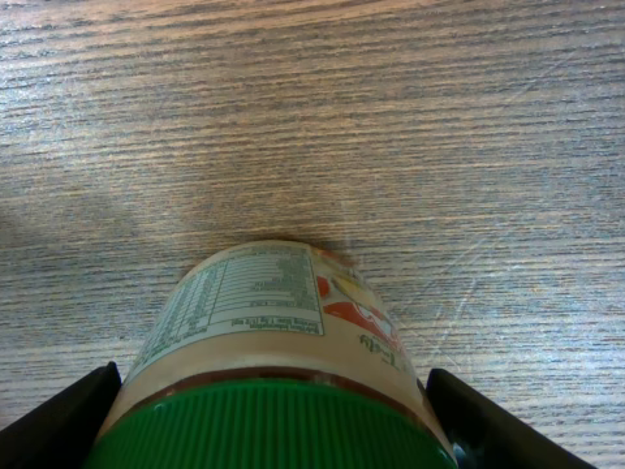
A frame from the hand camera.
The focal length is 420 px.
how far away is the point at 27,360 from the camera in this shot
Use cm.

12.6 centimeters or so.

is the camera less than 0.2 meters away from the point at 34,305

Yep.

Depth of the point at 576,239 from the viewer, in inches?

It's 4.9 inches away.

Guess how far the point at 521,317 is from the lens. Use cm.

I'd estimate 13.2 centimeters.

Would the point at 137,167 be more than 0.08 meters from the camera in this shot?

Yep.

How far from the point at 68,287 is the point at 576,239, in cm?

Around 14.7 centimeters, point to point.

